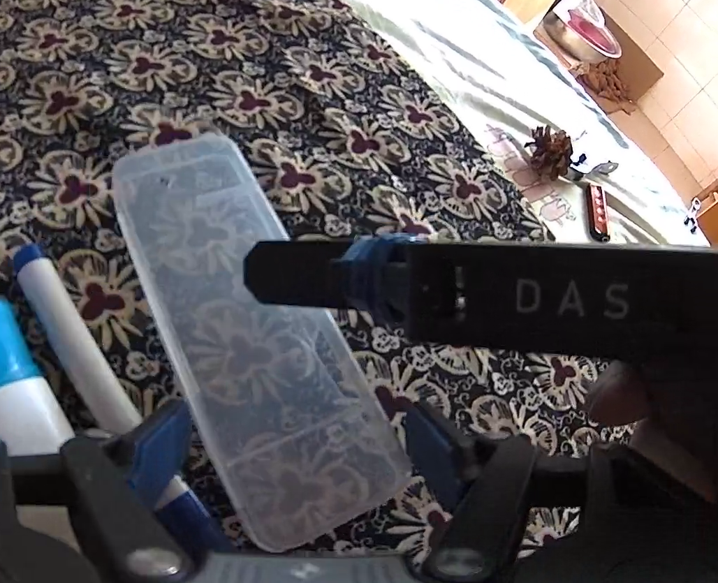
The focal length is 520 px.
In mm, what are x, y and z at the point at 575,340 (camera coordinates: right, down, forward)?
(35, 8, 78)

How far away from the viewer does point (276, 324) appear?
14.3cm

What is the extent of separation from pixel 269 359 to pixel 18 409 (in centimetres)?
7.5

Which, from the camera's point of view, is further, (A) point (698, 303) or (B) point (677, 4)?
(B) point (677, 4)

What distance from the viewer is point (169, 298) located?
0.465ft

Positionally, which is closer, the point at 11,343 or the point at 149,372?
the point at 11,343

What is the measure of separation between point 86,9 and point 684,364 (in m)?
0.294

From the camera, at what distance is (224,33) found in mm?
243

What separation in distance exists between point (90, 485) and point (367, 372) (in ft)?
0.409

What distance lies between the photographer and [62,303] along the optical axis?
5.67 inches

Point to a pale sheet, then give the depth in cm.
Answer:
[467, 50], 53.8 cm

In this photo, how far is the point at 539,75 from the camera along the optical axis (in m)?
0.578

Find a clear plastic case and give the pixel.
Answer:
[251,322]

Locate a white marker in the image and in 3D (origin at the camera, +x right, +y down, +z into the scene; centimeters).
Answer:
(70, 336), at (-8.8, 1.4, 14.2)

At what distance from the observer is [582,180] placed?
0.505 meters

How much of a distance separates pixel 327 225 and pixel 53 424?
12.8 cm

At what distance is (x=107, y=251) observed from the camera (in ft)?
0.563

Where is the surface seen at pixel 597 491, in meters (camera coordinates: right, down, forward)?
(0.041, 0.034, 0.078)

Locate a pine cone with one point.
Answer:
(550,151)

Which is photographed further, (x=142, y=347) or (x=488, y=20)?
(x=488, y=20)

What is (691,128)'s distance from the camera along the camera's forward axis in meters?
2.007
